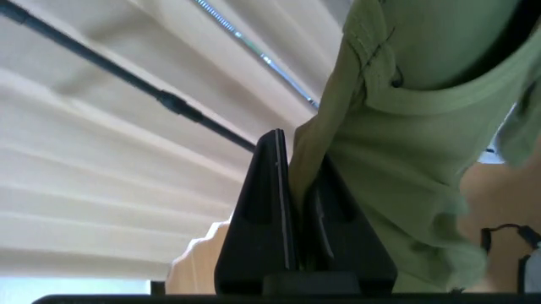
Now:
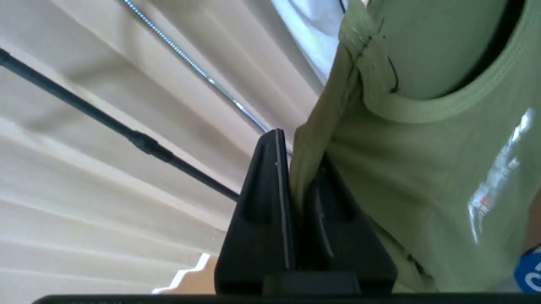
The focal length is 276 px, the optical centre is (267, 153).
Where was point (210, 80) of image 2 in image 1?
[237, 34]
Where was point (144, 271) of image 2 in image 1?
[180, 225]
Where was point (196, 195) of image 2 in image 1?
[225, 154]
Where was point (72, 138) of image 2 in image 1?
[101, 100]
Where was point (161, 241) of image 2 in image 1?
[194, 198]
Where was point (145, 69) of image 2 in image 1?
[166, 23]
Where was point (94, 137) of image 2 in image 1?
[122, 98]
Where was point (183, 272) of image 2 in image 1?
[217, 224]
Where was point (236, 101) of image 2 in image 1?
[263, 55]
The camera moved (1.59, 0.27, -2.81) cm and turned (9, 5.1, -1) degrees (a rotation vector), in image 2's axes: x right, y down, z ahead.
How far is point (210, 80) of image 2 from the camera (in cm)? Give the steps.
Same point in image 1: (237, 34)
Lens distortion: small
With the camera's turn undone = (237, 34) rotated by (-9, -5.1, 1) degrees = (216, 81)
Disparity in x = 216 - 210 = 6 px, too small to triangulate
Depth by eye ≈ 75.9 cm
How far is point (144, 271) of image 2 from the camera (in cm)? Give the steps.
Same point in image 1: (180, 225)
Lens distortion: small
With the camera's turn undone = (180, 225) rotated by (-9, -5.1, 1) degrees = (144, 275)
Disparity in y = 275 - 271 = 4 px, too small to triangulate
Depth by eye ≈ 125.8 cm
